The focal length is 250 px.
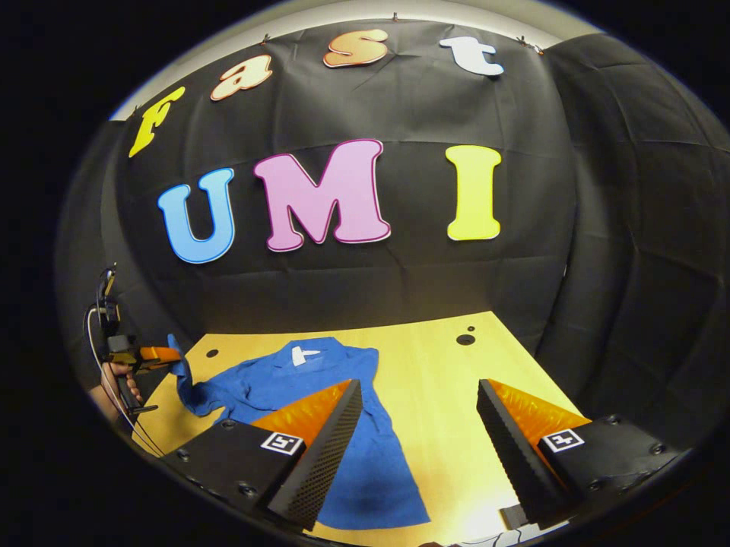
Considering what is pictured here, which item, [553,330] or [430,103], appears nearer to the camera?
[430,103]

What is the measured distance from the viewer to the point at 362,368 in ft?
1.901

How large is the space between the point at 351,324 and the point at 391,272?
0.250 m

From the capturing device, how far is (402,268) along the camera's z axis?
711 millimetres

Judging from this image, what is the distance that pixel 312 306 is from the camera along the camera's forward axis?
2.579 feet

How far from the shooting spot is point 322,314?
2.618 feet

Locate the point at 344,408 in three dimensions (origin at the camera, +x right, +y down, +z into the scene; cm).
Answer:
(-1.5, 8.0, 11.1)

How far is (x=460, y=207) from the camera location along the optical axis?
2.062ft

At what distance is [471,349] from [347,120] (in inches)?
31.21

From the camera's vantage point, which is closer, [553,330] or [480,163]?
[480,163]

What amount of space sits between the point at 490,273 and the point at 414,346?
36.0cm

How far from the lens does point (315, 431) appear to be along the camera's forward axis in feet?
0.288

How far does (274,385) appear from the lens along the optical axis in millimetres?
545

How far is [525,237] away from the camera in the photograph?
65.5cm

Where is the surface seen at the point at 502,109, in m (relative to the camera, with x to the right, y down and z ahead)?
(0.399, -0.613, 0.521)

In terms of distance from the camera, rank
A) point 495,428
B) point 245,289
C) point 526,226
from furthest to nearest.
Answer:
point 245,289, point 526,226, point 495,428

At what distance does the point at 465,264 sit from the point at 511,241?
0.175 m

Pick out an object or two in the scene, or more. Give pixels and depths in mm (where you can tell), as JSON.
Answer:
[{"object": "yellow wooden table", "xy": [441, 395], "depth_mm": 447}, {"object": "blue button-up shirt", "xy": [318, 380], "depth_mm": 557}, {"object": "sleeve", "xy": [185, 384]}]
